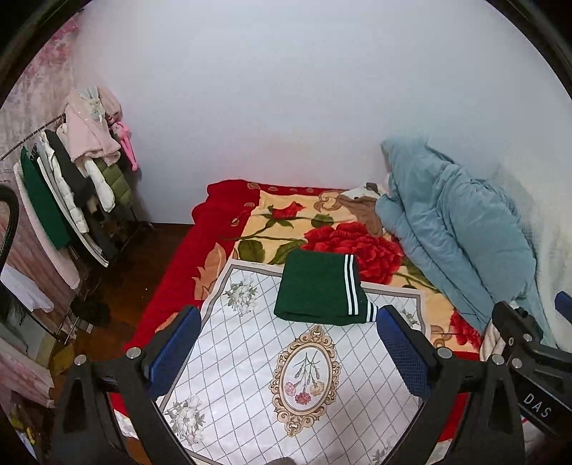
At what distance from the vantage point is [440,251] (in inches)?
37.72

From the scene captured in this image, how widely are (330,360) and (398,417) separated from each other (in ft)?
1.307

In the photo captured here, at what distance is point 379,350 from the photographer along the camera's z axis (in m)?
0.789

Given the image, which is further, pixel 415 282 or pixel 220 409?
pixel 415 282

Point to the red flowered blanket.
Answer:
(332, 243)

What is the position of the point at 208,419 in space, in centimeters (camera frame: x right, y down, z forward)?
(-28.0, 63.0, 56.5)

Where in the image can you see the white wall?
(286, 107)

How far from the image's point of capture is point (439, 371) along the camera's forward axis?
0.180ft

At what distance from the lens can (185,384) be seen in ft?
2.173

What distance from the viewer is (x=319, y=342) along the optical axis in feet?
2.696

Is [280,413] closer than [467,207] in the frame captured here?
Yes

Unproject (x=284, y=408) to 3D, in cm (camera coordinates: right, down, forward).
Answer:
(-0.4, 59.2, 62.9)

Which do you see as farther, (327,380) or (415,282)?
(415,282)

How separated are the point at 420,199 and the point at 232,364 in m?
1.320

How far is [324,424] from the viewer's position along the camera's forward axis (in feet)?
1.921

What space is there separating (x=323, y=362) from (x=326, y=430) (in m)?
0.288

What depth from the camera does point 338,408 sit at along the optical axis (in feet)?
2.068

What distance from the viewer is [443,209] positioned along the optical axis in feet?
3.281

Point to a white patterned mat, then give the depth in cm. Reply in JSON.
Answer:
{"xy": [250, 375], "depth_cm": 71.2}

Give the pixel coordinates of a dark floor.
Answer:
(118, 286)

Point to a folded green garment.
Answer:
[315,288]

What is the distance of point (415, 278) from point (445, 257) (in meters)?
0.215
